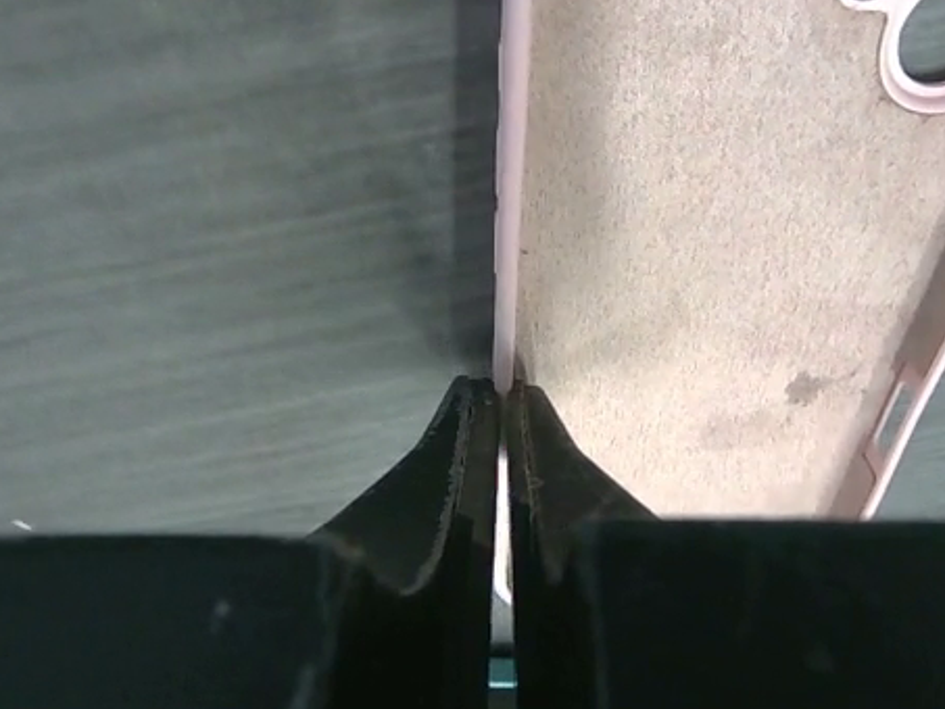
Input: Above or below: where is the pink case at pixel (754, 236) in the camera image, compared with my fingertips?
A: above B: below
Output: A
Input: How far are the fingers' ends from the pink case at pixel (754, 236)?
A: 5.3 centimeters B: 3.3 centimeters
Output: A
